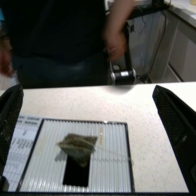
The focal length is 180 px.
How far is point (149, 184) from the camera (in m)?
0.344
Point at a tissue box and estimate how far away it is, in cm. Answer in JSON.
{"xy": [111, 169], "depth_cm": 21.8}
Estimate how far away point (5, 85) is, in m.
2.114
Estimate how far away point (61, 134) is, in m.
0.265
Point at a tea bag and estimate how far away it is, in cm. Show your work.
Pixel: (79, 148)
Edges: (68, 134), (90, 153)
Span in the image = sqrt((90 - 68)^2 + (153 - 134)^2) = 29 px
Physical span ≈ 3.9 cm
Distance from the camera = focal length * physical span / span in the image = 180 * 3.9 / 29 = 24.2 cm
